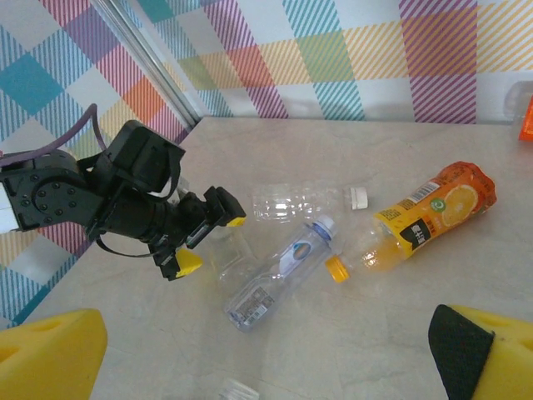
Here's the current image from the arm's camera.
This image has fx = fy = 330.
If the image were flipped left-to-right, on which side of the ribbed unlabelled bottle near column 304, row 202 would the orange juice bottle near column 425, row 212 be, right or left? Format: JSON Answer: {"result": "left"}
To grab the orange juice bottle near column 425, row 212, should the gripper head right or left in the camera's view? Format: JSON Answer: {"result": "right"}
